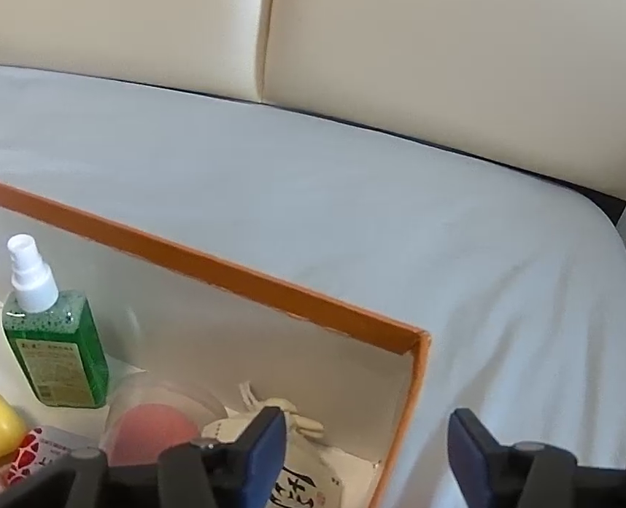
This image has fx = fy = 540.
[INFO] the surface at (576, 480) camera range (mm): 77
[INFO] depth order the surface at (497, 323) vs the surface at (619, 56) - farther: surface at (619, 56)
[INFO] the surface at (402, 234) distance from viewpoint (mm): 449
